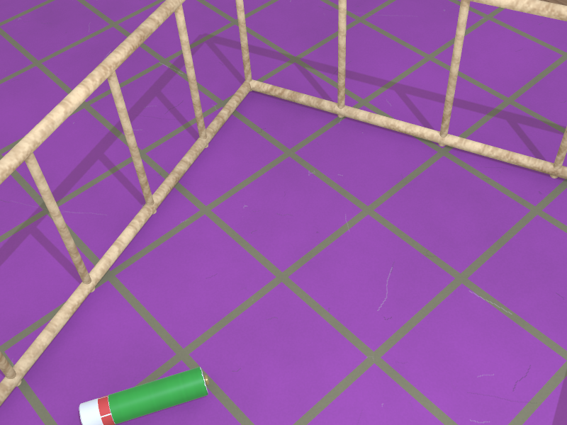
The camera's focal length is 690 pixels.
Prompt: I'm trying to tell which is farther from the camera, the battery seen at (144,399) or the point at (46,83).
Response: the point at (46,83)

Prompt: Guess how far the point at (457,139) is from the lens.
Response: roughly 32.2 cm

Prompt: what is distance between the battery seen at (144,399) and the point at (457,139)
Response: roughly 18.2 cm

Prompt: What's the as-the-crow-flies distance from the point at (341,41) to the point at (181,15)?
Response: roughly 7.4 cm

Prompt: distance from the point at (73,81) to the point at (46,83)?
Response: roughly 1.5 cm

